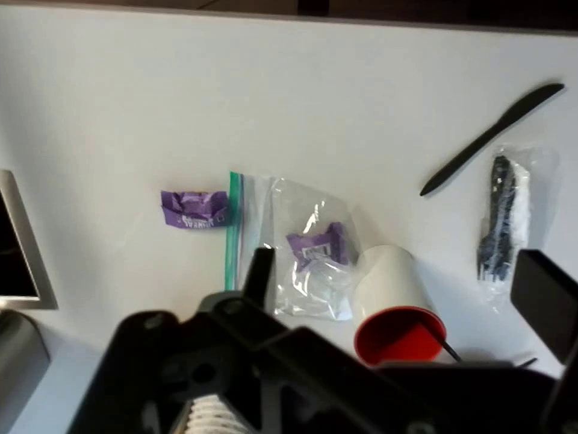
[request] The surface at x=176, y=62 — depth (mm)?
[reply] Maybe 406mm.
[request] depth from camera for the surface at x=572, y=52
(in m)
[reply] Approximately 0.378m.
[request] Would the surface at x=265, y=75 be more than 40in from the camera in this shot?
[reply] No
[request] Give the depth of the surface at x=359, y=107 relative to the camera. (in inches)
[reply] Depth: 16.4in.
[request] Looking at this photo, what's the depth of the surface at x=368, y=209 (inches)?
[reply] Its depth is about 18.7in.
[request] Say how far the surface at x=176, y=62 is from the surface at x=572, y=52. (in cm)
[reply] Approximately 35.2cm.
